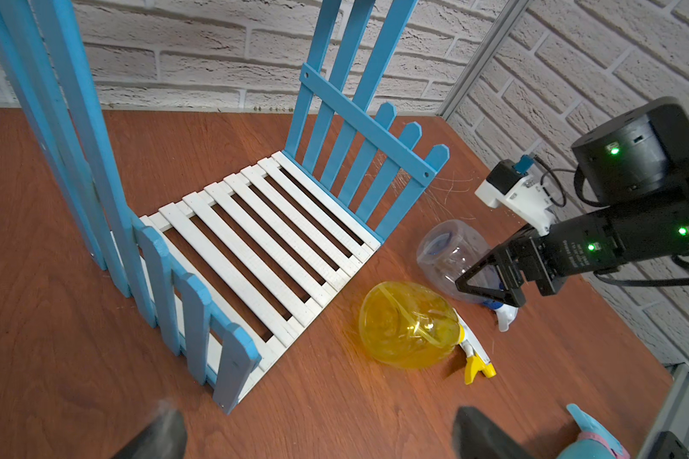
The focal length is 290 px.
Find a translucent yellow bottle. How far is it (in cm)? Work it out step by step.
Location: (410, 327)
Endpoints: (358, 323), (459, 327)
Size in the image = √((459 - 358)² + (327 - 323)²) = 101 px
Real size ≈ 11.0 cm
Distance from the camera = focal length · real size / size in the image = 290 · 11.0 / 101 = 31.6 cm
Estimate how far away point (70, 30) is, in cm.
9.7
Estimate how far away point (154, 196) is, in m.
0.36
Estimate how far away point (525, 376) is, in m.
0.41
